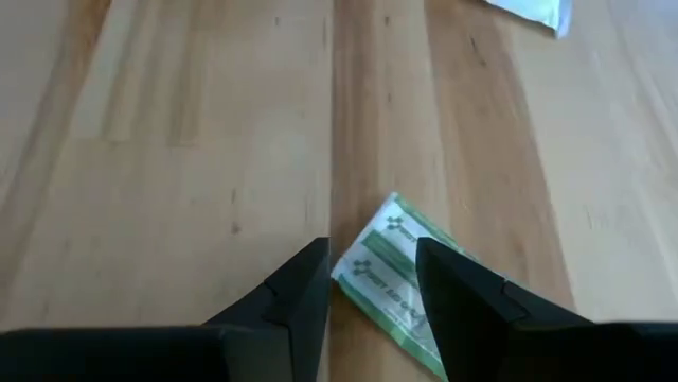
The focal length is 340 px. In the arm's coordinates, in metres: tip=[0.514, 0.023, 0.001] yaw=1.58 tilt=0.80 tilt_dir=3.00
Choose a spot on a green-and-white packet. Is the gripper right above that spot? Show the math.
Green-and-white packet: pixel (375, 271)
Going straight down, the gripper lands at: (376, 252)
Error right in the image ≈ 0.000 m
Error up in the image ≈ -0.006 m
Image right, in the arm's axes = (cos(yaw), sin(yaw)) = (cos(1.58), sin(1.58)) = (-0.009, 1.000)
Image up, in the arm's axes = (-sin(yaw), cos(yaw)) = (-1.000, -0.009)
Move = error right × image right + error up × image up = 0.000 × (-0.009, 1.000) + (-0.006) × (-1.000, -0.009) = (0.006, 0.000) m
Goal = tip + move = (0.514, 0.023) + (0.006, 0.000) = (0.520, 0.023) m
Length of the move = √(0.006² + 0.000²) = 0.006 m
Lined up (within 0.02 m)? 0.006 < 0.02, so yes
